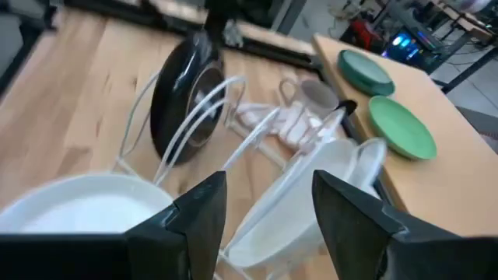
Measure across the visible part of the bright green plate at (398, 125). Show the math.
True size ≈ 23.7 cm
Edge pixels: (370, 99), (430, 158)
Size in pixels = √((430 - 370)² + (158 - 99)²) = 84 px
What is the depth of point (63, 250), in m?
0.035
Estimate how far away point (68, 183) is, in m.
0.328
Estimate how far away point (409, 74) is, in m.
1.140
